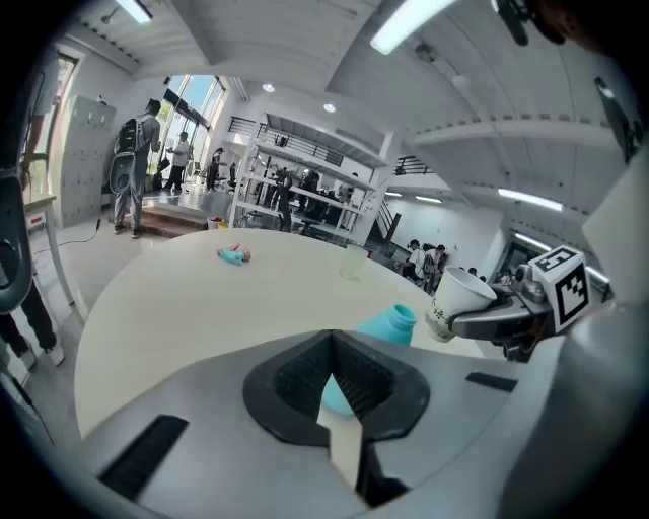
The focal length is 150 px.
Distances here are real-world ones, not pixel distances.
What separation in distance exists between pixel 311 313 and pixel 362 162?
275.4 centimetres

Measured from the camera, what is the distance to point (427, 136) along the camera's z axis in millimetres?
1986

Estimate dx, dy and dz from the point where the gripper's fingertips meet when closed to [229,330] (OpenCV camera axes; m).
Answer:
(-0.150, 0.054, 0.079)

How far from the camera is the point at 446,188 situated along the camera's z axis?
3.505m

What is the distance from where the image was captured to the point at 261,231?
2.154 feet

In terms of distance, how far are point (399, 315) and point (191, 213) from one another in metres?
3.185

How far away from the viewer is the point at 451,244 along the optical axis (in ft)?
13.236

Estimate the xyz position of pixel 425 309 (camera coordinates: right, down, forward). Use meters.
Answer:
(0.346, 0.185, 0.471)

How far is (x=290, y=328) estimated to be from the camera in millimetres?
238

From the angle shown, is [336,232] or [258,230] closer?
[258,230]

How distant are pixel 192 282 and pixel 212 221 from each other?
239.8 cm

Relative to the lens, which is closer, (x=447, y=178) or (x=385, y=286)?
(x=385, y=286)

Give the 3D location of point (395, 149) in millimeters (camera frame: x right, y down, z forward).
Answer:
(1236, -1948, 2283)

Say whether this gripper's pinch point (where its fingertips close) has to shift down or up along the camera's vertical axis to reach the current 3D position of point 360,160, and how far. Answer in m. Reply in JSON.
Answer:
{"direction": "up", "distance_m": 1.668}

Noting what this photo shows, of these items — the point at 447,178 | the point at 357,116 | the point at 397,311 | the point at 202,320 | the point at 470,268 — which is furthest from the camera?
the point at 470,268

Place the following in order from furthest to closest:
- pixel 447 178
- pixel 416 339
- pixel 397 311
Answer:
pixel 447 178 > pixel 416 339 > pixel 397 311

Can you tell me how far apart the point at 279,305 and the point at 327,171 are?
233.1 cm

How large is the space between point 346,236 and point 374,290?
77.01 inches

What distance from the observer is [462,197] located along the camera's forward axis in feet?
10.618

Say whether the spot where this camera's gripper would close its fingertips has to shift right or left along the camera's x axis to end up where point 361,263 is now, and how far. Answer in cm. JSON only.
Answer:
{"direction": "right", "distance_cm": 10.5}

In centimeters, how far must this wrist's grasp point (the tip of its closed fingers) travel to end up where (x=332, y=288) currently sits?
30.3

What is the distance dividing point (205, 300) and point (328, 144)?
8.435ft

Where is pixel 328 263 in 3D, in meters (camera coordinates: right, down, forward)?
(0.003, 0.022, 0.581)

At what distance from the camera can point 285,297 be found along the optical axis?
309mm

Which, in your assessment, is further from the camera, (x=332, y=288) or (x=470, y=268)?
(x=470, y=268)

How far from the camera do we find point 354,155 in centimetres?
214.1

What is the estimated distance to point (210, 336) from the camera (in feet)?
0.548
